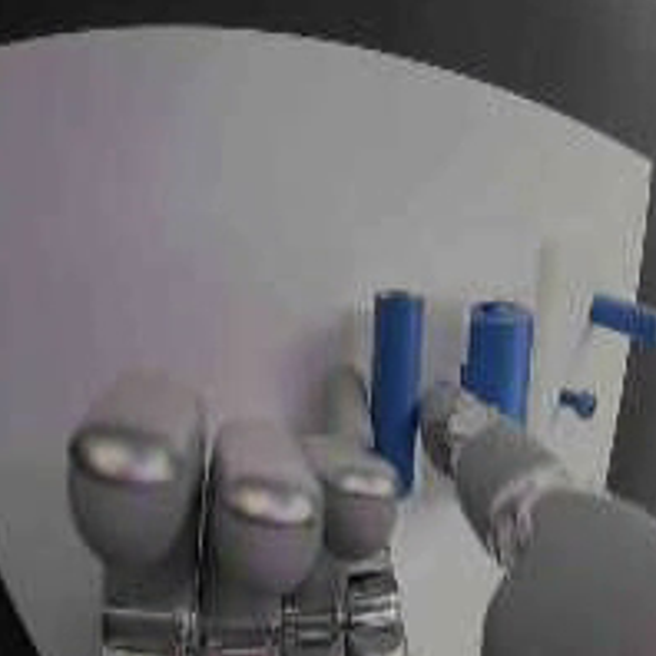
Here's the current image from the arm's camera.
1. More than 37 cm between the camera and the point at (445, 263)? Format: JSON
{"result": false}
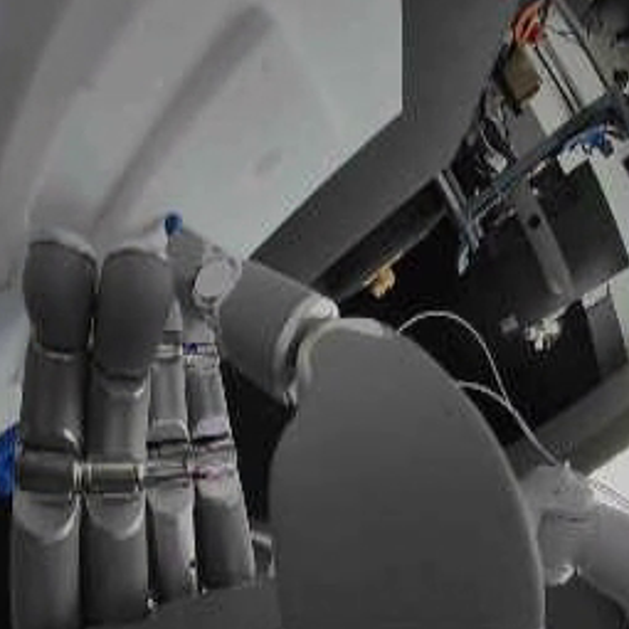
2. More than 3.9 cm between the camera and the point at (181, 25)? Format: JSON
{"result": true}
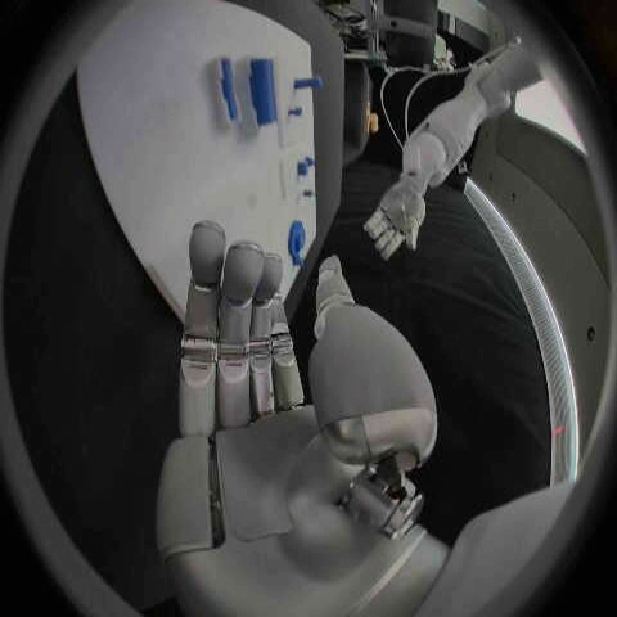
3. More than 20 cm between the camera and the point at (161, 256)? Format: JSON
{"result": false}
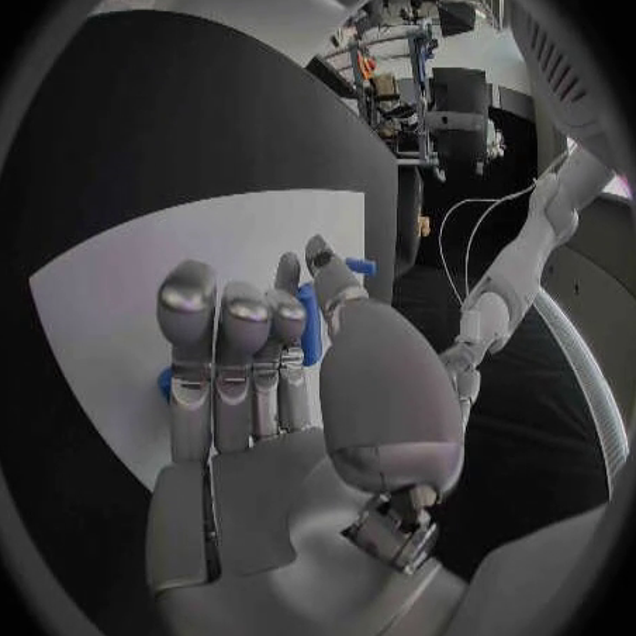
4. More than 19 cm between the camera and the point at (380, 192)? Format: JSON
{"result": true}
